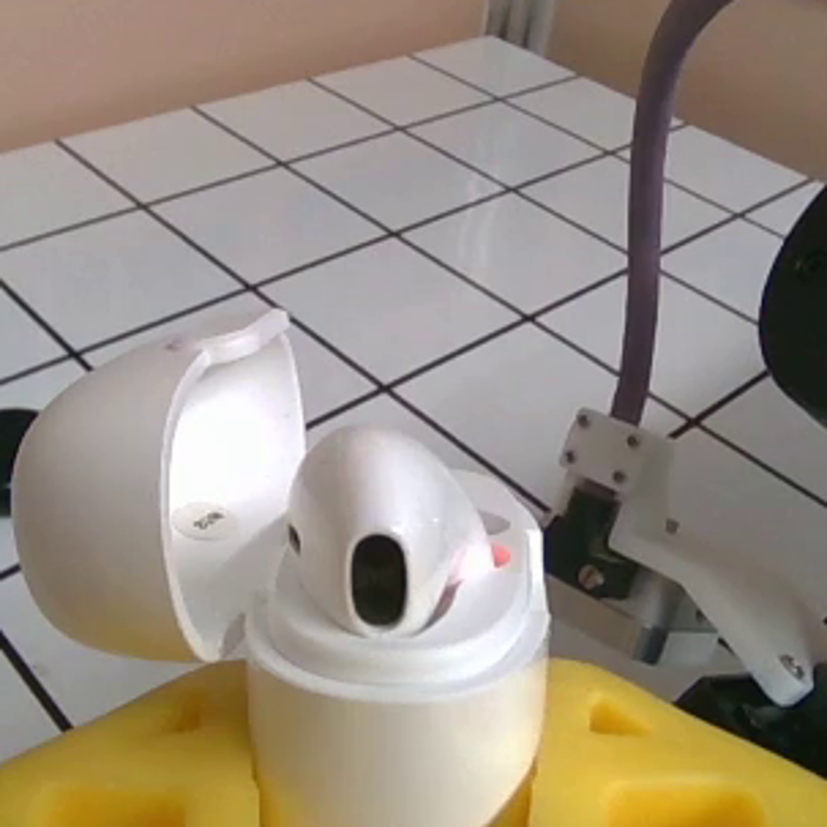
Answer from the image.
**Question:** Were the white earbud located at column 383, row 525 and the lid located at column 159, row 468 swapped, would the camera then see the lid to the right or left of the white earbud located at column 383, row 525?
**Answer:** right

**Question:** Suppose a gust pushed the lid rightward in the camera's view. Would that bring it nearer to the white earbud located at column 383, row 525 side to side?
**Answer:** yes

